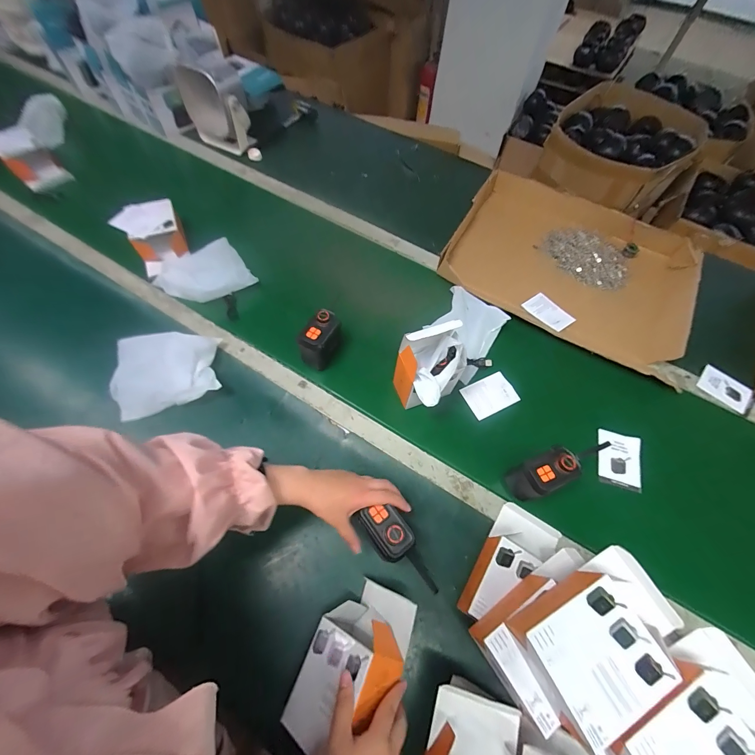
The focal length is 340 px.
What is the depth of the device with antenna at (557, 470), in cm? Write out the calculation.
Edges: (508, 492), (610, 442)
True size ~ 18.5 cm
Size in the image = sqrt((610 - 508)**2 + (492 - 442)**2) = 114 px
Depth = focal length * true size / size in the image = 340 * 18.5 / 114 = 55.2 cm
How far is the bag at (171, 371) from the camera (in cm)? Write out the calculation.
Edges: (109, 385), (221, 385)
True size ~ 20.2 cm
Size in the image = 221 - 109 = 112 px
Depth = focal length * true size / size in the image = 340 * 20.2 / 112 = 61.3 cm
